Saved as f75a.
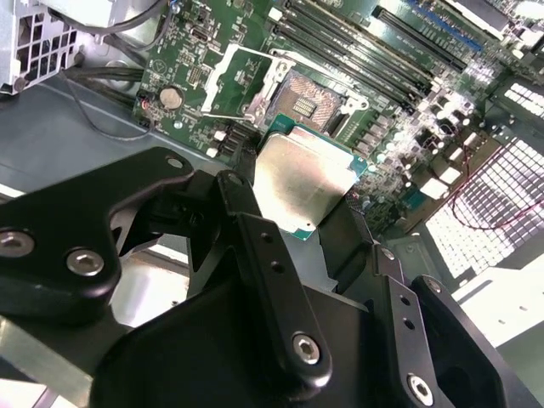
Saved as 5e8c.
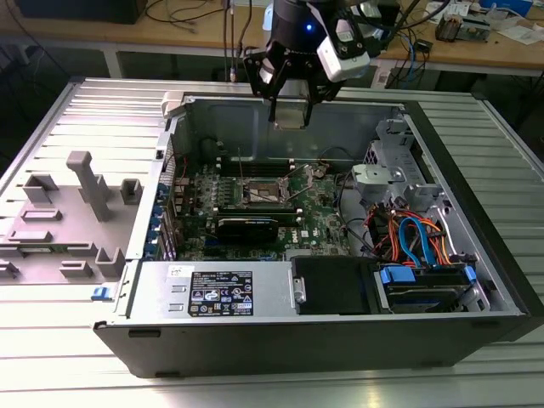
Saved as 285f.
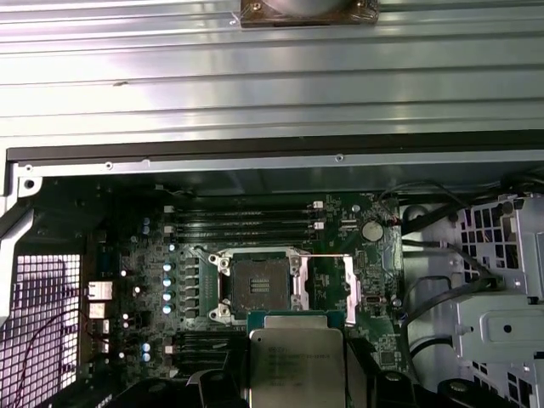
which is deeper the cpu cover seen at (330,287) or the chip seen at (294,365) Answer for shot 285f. cpu cover
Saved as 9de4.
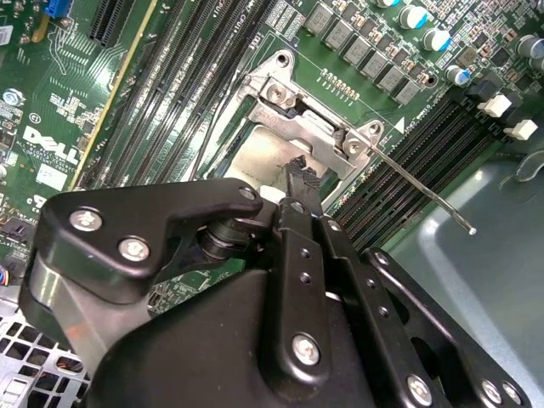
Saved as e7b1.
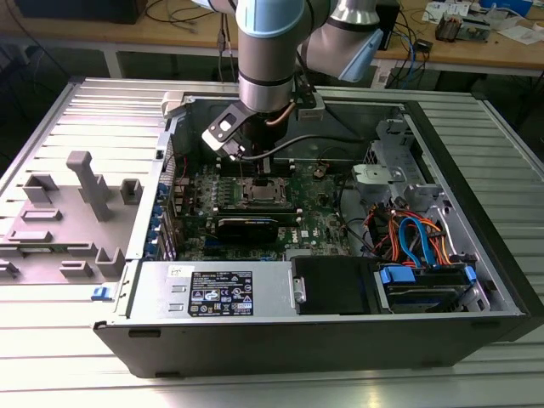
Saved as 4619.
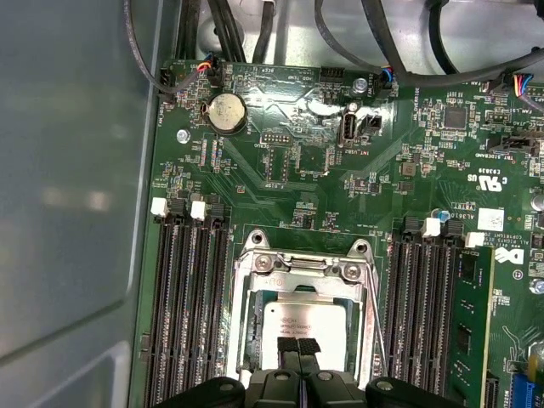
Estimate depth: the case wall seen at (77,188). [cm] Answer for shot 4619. 12.9
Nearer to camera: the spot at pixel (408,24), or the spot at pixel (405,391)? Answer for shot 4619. spot at pixel (405,391)
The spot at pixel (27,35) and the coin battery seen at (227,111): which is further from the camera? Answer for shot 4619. coin battery seen at (227,111)
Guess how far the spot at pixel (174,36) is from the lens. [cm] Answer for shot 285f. 39.8
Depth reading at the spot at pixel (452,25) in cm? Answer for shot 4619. 19.5
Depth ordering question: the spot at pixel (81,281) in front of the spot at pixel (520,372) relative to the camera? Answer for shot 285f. No
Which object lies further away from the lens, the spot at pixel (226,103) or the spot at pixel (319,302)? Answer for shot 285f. spot at pixel (226,103)
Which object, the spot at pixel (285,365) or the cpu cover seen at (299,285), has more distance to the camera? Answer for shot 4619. cpu cover seen at (299,285)
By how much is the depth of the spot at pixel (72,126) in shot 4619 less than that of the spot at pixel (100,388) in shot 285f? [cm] 18.7
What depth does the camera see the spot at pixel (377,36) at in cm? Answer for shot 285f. 38.9
